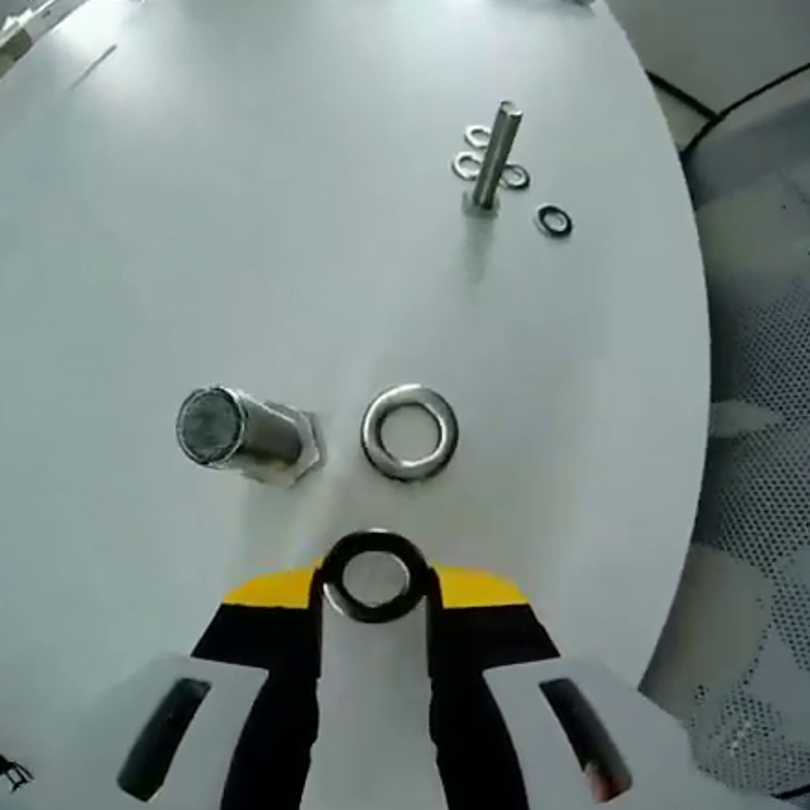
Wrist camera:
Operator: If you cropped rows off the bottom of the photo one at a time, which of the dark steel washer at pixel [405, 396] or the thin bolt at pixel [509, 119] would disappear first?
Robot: the dark steel washer
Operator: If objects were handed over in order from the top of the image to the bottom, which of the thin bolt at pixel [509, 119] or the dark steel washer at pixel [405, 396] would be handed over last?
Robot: the dark steel washer
